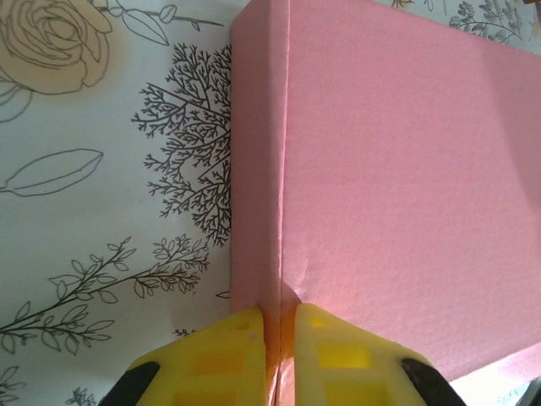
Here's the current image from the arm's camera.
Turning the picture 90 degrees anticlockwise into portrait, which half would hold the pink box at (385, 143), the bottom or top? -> Top.
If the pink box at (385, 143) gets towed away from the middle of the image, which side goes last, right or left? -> Left.
